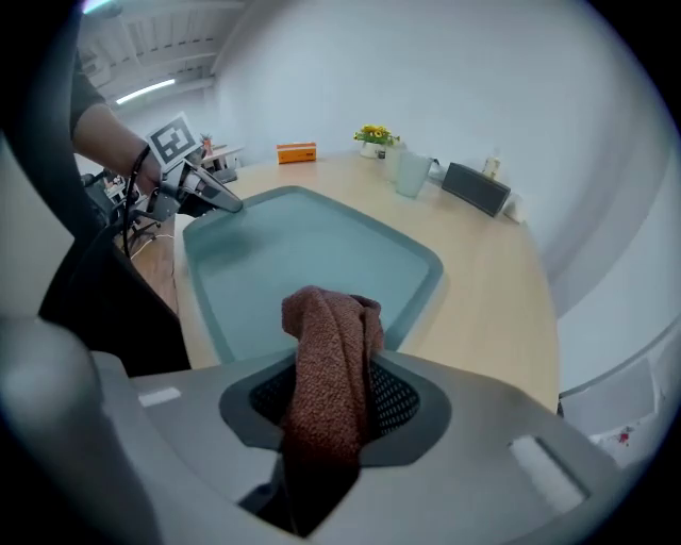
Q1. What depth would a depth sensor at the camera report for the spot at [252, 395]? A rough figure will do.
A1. 5 centimetres

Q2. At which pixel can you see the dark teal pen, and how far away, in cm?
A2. no dark teal pen in view

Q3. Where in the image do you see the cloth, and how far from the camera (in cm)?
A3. [331, 357], 7 centimetres

